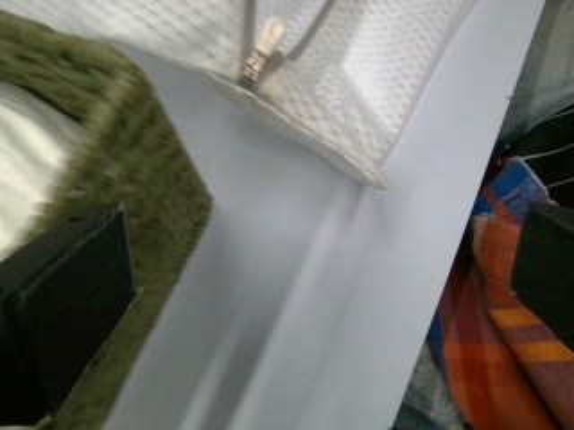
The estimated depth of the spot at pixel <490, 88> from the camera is 23.8 cm.
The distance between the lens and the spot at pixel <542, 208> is 7.9 cm.
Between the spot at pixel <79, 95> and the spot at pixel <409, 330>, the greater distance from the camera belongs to the spot at pixel <409, 330>.
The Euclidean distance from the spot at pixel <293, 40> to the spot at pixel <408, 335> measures 19.1 cm.
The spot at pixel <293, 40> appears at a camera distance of 24.9 cm.
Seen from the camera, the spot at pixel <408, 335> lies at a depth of 20.1 cm.
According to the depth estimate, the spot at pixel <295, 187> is 22.5 cm from the camera.
